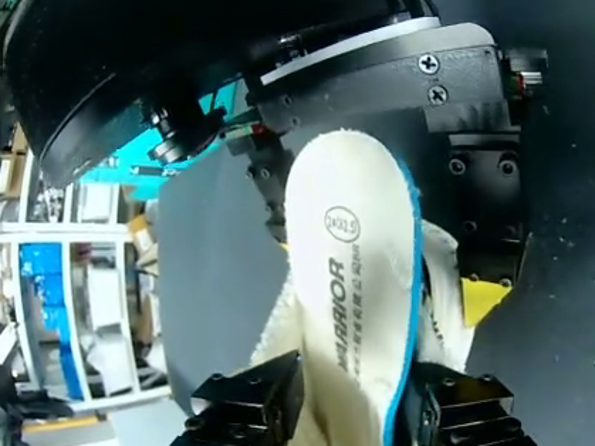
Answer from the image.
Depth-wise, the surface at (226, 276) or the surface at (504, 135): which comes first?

Closer: the surface at (504, 135)

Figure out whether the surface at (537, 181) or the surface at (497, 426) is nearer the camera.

The surface at (497, 426) sits closer.

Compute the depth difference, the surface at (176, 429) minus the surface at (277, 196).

Looks like 8.8 in.

